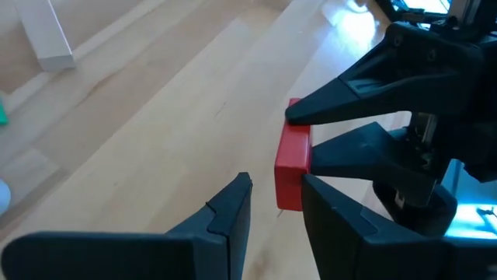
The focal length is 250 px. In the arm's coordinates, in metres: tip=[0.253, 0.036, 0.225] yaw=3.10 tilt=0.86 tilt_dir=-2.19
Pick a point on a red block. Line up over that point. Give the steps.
Red block: at (292, 163)
Going straight down, the gripper lands at: (157, 215)
Offset right in the picture ≈ 0.008 m
Offset up in the picture ≈ 0.010 m
Picture right, in the arm's axes = (cos(yaw), sin(yaw)) = (cos(3.10), sin(3.10)) = (-0.999, 0.042)
Picture up, in the arm's axes = (-sin(yaw), cos(yaw)) = (-0.042, -0.999)
Move = offset right × picture right + offset up × picture up = 0.008 × (-0.999, 0.042) + 0.010 × (-0.042, -0.999) = (-0.008, -0.010) m
Goal = tip + move = (0.253, 0.036) + (-0.008, -0.010) = (0.245, 0.026) m
Distance to move = √((-0.008)² + (-0.010)²) = 0.013 m
Lined up before the move (within 0.02 m)? 0.013 < 0.02, so yes
